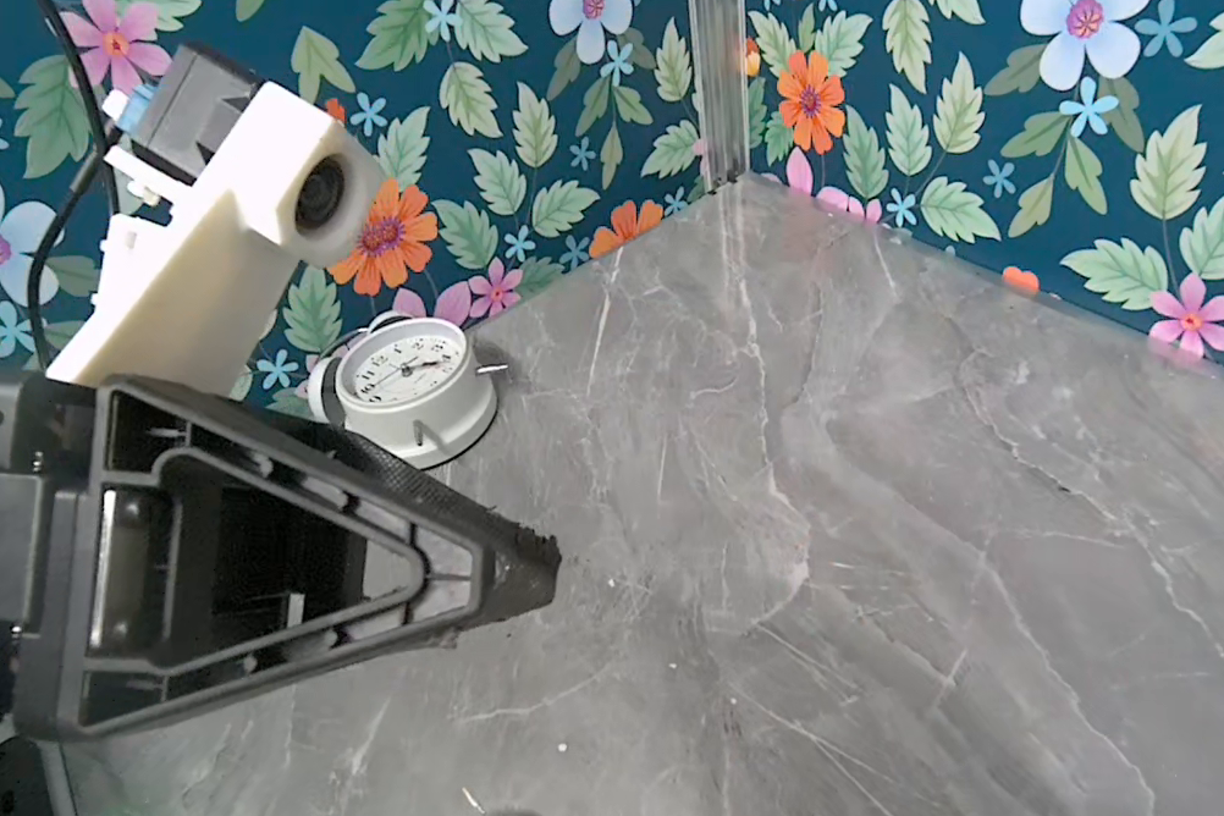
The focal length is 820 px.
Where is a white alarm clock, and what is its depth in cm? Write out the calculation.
Position in the image: (398, 385)
Edges: (340, 349), (489, 422)
Size in pixels = √((489 - 340)² + (422 - 349)²) = 166 px
True size ≈ 12.9 cm
Depth = focal length · true size / size in pixels = 820 · 12.9 / 166 = 63.7 cm
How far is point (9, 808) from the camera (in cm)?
45.0
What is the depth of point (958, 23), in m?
0.631
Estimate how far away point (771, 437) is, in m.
0.577
